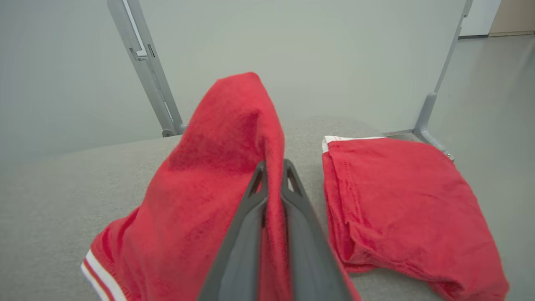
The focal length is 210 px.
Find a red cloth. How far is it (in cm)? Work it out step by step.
Location: (407, 224)
Endpoints: (328, 225), (483, 217)
Apparent size = √((483 - 328)² + (225 - 217)²) = 155 px
True size ≈ 13.9 cm
Depth = focal length × true size / apparent size = 210 × 13.9 / 155 = 18.8 cm
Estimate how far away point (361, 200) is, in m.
0.198
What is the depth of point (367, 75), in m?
0.739
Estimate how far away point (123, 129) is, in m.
0.714
